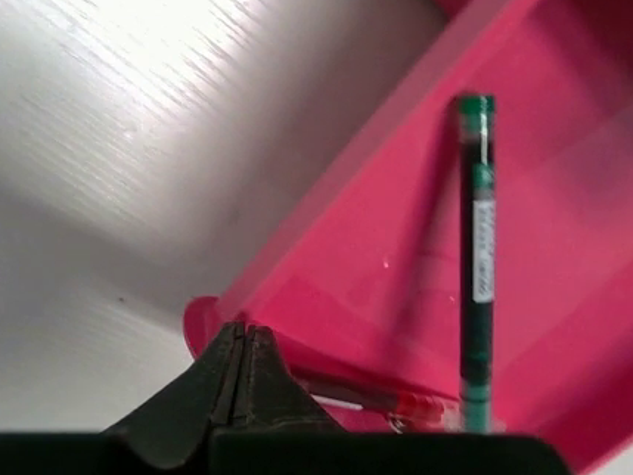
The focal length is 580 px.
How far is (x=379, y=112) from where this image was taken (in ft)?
0.47

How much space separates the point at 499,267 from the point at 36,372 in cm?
17.0

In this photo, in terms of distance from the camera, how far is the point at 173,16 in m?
0.18

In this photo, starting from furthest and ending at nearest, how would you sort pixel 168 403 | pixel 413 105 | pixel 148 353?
pixel 148 353, pixel 413 105, pixel 168 403

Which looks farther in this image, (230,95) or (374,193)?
(230,95)

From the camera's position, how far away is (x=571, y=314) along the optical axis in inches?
8.69

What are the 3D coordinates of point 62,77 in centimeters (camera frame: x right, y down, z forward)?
(-7.9, -5.0, 17.7)

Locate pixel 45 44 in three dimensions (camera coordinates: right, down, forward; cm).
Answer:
(-8.3, -5.9, 17.3)

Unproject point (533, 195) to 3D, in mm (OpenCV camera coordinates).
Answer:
(68, -13, 188)

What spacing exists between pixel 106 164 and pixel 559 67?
14.1 cm

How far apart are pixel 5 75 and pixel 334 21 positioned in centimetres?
11.0

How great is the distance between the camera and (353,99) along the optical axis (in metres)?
0.22

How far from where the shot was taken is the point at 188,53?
0.626ft

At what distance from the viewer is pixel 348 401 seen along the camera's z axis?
182 mm

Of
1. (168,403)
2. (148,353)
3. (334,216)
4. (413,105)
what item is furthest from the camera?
(148,353)

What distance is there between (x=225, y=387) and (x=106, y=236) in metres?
0.12

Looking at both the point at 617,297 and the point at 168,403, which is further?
the point at 617,297

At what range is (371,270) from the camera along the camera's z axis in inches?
7.29

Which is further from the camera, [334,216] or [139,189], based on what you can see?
[139,189]

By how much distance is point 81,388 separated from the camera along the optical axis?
213mm

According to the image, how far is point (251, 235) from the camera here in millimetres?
222

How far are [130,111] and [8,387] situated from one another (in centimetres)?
11.1
